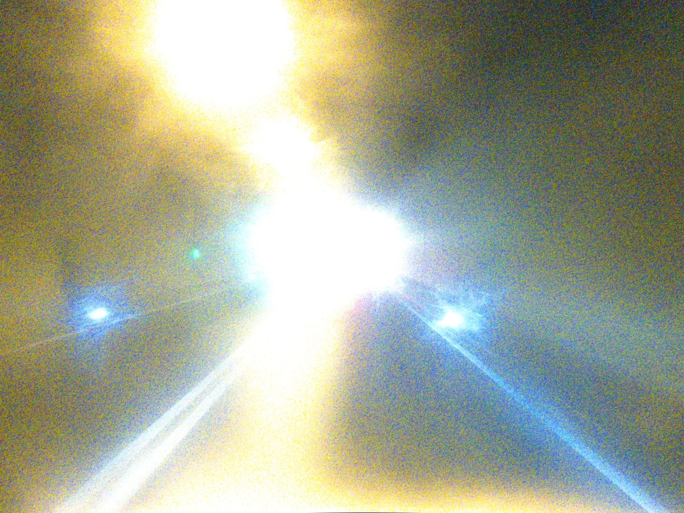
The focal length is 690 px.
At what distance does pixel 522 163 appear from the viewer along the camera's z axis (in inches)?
542

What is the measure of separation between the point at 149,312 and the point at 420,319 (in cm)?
707

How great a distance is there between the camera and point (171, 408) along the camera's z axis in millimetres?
6786

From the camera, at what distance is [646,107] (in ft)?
27.0

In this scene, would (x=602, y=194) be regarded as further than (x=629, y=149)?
Yes

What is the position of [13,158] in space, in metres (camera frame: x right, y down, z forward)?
(-6.50, -1.85, 13.88)

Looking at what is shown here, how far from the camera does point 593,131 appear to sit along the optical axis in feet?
32.4

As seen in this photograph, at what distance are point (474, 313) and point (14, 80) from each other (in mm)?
11787

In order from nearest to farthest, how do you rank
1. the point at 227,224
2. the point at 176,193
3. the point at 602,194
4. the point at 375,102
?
the point at 602,194, the point at 375,102, the point at 176,193, the point at 227,224

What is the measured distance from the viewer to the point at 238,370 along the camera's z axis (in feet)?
31.0

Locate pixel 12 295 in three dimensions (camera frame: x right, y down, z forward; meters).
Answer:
(-6.62, 0.74, 14.10)

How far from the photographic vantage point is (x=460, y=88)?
14827 mm

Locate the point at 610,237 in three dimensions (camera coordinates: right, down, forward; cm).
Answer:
(378, -25, 962)

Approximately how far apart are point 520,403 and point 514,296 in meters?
7.67

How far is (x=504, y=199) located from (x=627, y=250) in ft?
22.9

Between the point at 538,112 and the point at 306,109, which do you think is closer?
the point at 538,112

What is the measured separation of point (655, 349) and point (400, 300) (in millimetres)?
17508

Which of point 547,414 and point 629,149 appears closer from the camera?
point 547,414

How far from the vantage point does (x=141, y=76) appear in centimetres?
1397

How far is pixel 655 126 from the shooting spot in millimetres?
7964

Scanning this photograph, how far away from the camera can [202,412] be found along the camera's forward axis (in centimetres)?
686

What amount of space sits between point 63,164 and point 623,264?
12712mm

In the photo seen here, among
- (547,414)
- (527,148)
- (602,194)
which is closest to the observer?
(547,414)
